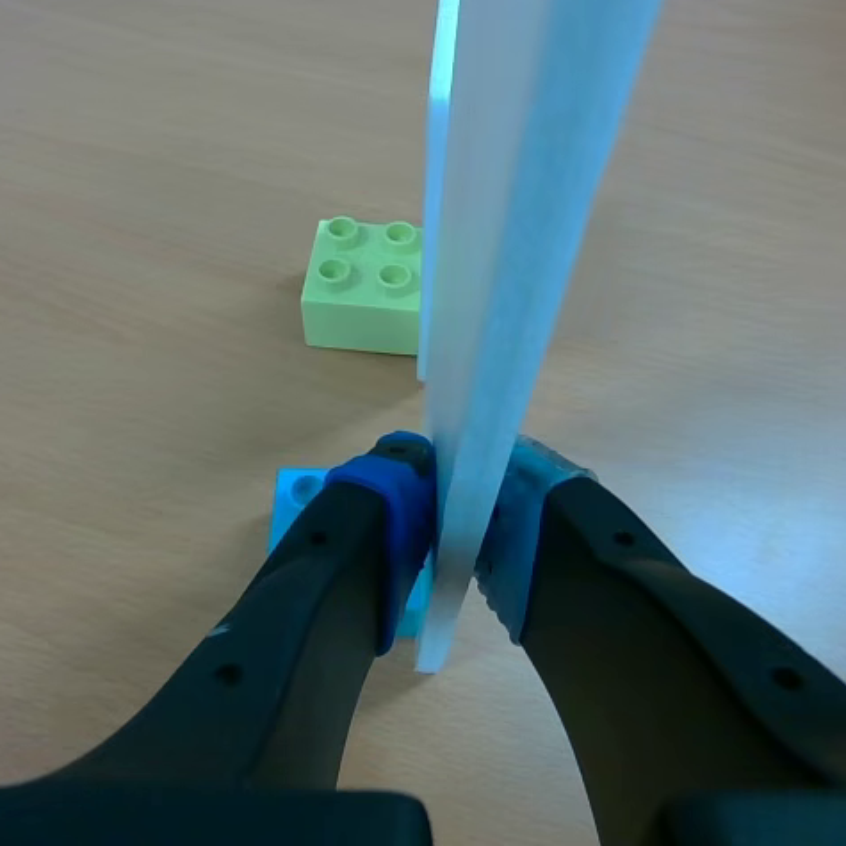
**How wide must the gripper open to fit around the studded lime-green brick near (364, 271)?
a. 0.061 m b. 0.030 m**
b

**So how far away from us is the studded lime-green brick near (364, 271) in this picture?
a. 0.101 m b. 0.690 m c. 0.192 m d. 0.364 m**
c

